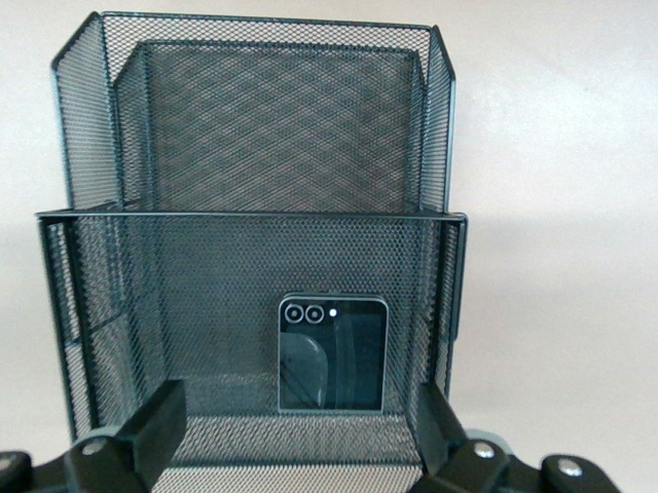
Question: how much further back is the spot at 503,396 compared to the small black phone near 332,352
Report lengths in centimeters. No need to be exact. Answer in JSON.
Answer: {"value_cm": 17}

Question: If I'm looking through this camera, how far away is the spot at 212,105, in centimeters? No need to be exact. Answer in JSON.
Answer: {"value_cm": 36}

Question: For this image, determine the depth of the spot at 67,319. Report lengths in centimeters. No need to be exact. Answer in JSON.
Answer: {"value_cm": 26}

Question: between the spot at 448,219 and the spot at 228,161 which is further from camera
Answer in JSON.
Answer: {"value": "spot at 228,161"}

